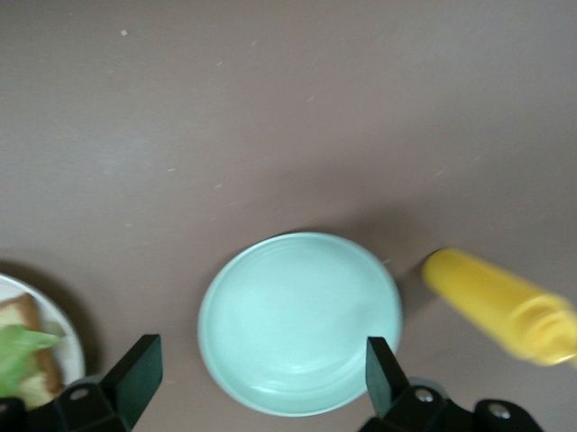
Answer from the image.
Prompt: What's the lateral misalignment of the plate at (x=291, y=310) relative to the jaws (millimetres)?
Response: right by 13mm

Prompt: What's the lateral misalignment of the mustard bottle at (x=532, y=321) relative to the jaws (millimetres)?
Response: right by 172mm

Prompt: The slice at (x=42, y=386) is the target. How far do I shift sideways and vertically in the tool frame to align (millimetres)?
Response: left by 233mm, then down by 127mm

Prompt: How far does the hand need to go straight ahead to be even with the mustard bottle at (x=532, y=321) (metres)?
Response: approx. 0.063m

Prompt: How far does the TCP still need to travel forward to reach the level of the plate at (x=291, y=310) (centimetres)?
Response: approx. 19.4cm

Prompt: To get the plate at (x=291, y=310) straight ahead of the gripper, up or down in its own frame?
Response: down

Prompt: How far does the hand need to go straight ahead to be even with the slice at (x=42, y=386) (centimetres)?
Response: approx. 16.6cm

